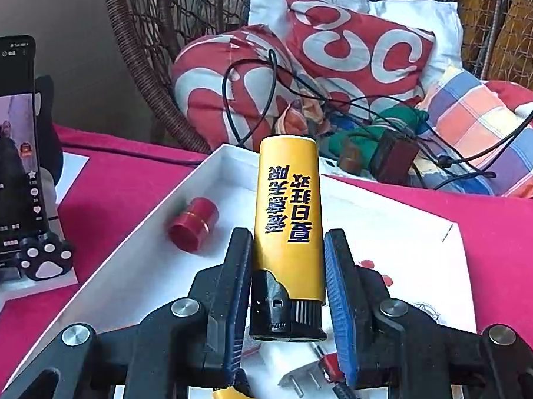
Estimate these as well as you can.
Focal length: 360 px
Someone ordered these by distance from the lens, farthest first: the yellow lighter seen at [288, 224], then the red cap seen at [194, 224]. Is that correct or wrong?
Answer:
wrong
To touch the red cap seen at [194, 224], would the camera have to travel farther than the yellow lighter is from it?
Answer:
yes
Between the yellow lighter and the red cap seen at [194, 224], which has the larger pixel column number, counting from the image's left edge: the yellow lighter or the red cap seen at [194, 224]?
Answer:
the yellow lighter
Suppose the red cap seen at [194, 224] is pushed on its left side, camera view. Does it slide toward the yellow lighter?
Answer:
yes
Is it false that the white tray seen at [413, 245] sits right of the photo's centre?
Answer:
no
